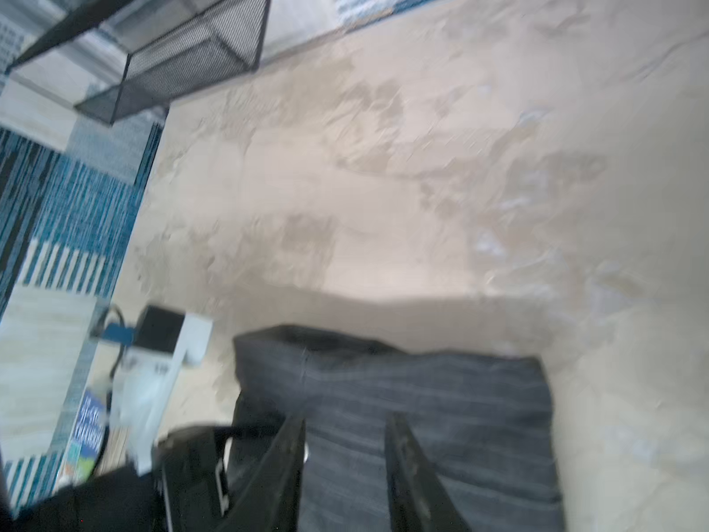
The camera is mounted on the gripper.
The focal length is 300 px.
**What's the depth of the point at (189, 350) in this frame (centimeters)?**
20.0 cm.

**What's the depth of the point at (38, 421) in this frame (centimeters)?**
48.0 cm.

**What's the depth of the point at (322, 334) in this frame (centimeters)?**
27.7 cm.

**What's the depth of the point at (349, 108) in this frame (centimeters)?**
33.1 cm.

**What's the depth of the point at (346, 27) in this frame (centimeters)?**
36.9 cm.

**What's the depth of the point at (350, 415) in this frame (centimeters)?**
22.1 cm.

